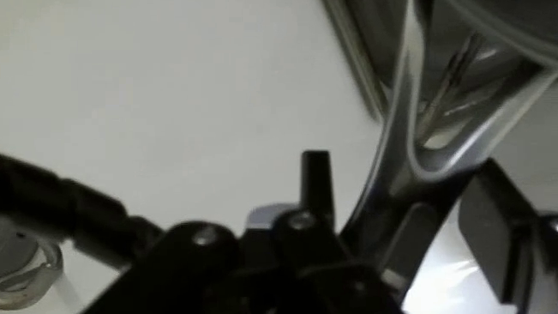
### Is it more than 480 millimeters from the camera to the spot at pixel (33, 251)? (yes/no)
No

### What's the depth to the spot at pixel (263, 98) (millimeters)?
280 millimeters

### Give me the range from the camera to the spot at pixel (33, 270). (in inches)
12.8 inches

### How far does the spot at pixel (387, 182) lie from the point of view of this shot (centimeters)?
15.3 centimeters

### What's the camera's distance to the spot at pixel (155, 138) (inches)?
11.4 inches

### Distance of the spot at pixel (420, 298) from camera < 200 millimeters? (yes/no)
No

